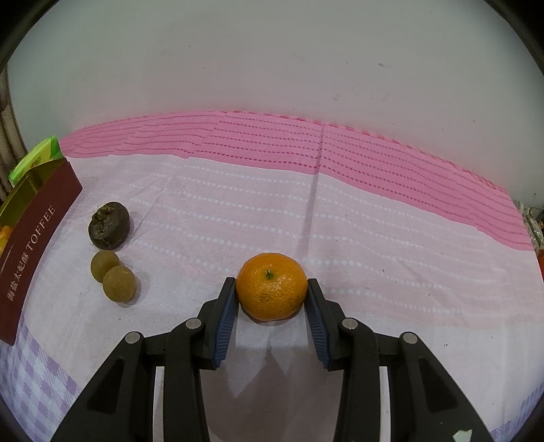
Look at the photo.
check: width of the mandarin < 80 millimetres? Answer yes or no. yes
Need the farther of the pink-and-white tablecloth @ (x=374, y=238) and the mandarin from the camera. The pink-and-white tablecloth lies farther out.
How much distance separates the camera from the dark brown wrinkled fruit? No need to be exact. It's roughly 128 millimetres from the lens.
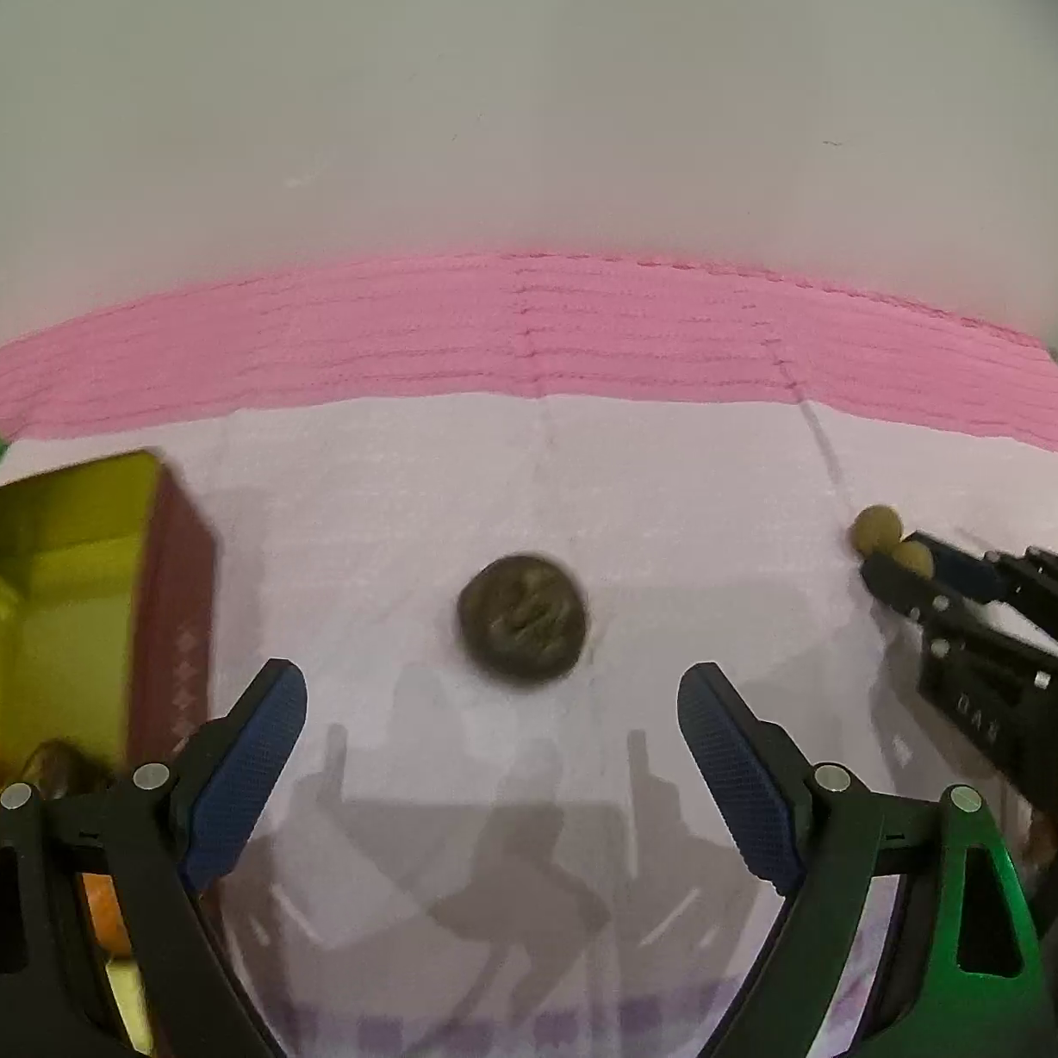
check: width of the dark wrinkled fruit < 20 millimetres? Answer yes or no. no
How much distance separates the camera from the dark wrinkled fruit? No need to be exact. It's roughly 160 millimetres from the lens.
